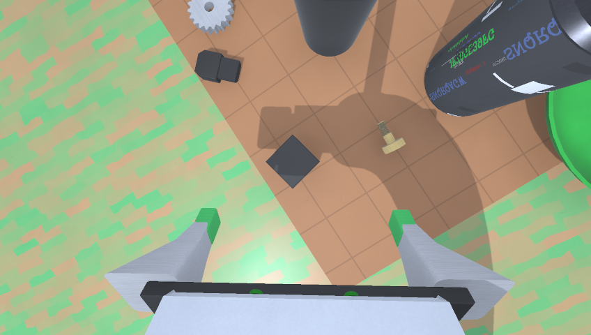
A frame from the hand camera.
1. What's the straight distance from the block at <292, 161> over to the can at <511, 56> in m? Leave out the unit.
0.147
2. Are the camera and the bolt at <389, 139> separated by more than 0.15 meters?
yes
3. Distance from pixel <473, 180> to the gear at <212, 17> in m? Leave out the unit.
0.287
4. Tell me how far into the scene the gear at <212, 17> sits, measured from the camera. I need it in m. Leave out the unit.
0.222
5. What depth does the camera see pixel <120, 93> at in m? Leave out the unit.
0.241
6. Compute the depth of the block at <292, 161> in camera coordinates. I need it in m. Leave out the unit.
0.195
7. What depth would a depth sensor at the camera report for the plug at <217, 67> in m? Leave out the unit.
0.220
